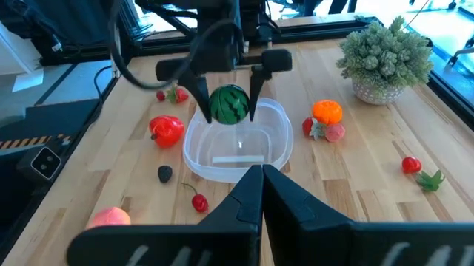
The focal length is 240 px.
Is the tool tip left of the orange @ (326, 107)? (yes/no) Yes.
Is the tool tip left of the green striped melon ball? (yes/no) No.
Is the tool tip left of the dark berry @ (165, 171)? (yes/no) No.
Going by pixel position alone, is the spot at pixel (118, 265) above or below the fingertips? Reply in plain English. The spot at pixel (118, 265) appears below the fingertips in the picture.
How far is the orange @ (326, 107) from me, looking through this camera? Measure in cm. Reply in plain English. Around 43.3 centimeters.
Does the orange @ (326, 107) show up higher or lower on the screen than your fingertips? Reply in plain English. The orange @ (326, 107) is higher in the photo.
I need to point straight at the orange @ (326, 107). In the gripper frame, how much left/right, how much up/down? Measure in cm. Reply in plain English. You'd move 14.2 centimeters right and 5.1 centimeters down.
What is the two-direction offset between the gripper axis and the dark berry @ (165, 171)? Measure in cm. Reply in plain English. Shift 13.5 centimeters left and 13.7 centimeters down.
